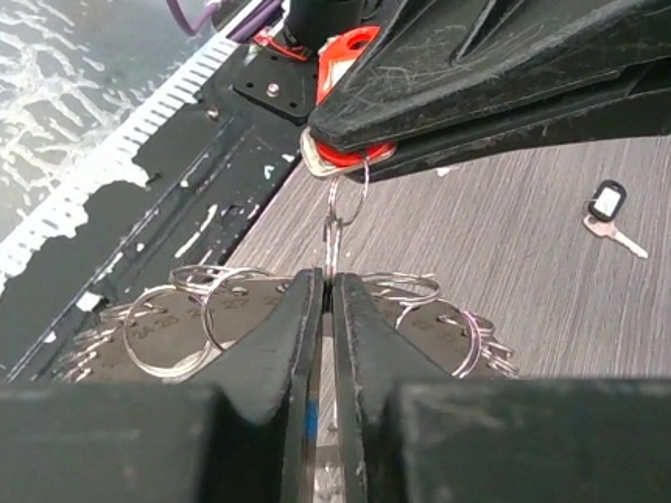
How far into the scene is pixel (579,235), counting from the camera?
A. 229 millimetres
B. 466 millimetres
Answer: B
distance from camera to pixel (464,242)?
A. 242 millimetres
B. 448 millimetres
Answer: B
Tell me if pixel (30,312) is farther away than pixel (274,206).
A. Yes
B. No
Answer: B
